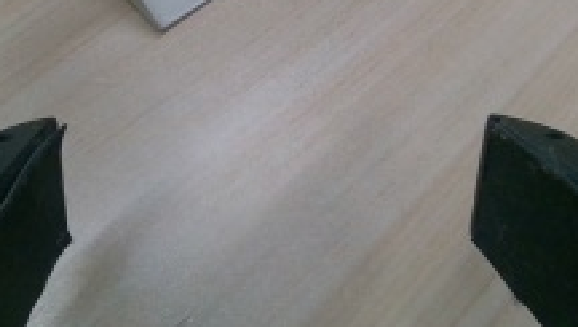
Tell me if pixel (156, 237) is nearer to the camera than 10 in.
yes
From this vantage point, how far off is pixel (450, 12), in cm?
15.8 cm
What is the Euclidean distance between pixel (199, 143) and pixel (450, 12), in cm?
7.7 cm
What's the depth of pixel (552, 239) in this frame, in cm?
8.3 cm
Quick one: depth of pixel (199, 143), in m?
0.133 m
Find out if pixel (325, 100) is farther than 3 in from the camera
yes
